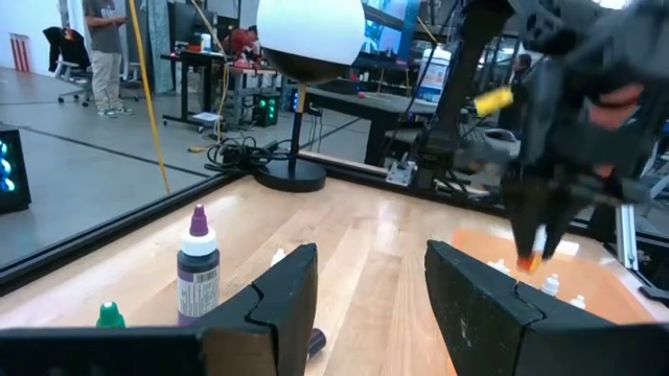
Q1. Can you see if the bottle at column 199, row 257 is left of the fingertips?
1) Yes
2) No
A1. 1

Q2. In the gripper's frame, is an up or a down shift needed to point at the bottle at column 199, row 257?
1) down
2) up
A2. 1

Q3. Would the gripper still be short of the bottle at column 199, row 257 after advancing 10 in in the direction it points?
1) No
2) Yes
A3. 1

